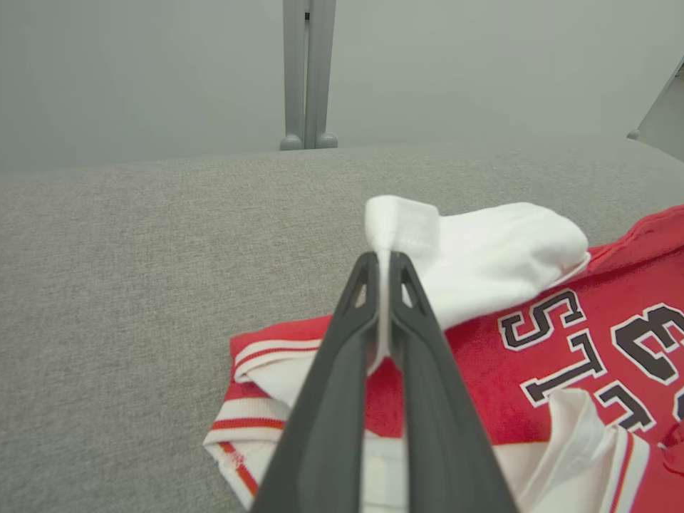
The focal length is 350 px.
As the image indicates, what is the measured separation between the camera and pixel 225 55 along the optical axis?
1.662ft

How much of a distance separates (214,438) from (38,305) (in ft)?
0.40

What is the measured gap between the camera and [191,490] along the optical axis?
0.14 m

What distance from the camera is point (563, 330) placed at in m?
0.20

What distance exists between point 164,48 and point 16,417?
0.49m

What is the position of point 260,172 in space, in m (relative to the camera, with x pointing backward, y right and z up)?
(-0.308, -0.070, 0.074)

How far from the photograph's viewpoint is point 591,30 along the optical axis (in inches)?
25.70

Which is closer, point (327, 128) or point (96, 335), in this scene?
point (96, 335)

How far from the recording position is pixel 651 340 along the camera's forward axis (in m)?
0.20

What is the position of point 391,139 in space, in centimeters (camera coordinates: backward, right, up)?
(-69.8, 10.2, 23.9)

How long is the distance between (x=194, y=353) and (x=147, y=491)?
5.7 cm

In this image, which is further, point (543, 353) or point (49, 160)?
point (49, 160)

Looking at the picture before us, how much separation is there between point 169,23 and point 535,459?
0.59 m

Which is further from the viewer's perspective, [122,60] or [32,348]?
[122,60]

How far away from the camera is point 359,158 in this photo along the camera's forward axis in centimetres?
34.7

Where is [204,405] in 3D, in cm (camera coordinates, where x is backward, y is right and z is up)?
(-15.8, -5.9, -6.5)

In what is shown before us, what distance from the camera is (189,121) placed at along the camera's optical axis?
21.92 inches

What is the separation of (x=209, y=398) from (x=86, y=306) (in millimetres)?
85

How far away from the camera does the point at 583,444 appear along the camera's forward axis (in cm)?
13.5

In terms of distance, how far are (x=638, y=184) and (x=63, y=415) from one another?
54.9 cm

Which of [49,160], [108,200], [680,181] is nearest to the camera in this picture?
[108,200]

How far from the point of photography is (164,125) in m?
0.55

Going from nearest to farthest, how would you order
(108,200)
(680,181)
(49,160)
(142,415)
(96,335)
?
(142,415)
(96,335)
(108,200)
(680,181)
(49,160)
